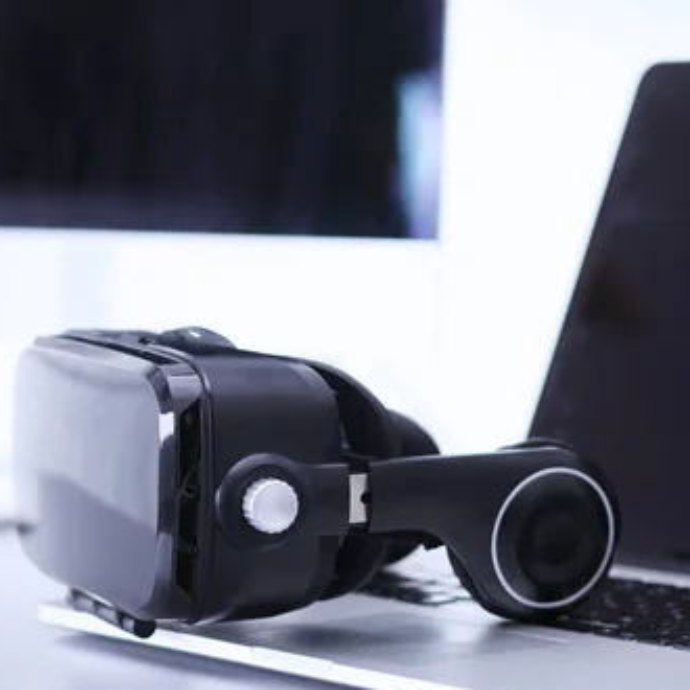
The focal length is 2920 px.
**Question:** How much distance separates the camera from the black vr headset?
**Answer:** 1.25 m

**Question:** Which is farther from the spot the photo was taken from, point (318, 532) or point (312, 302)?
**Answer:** point (312, 302)

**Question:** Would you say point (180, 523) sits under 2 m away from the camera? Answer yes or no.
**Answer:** yes

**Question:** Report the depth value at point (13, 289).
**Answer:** 2.15 m

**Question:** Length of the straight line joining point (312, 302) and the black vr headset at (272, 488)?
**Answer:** 0.54 m

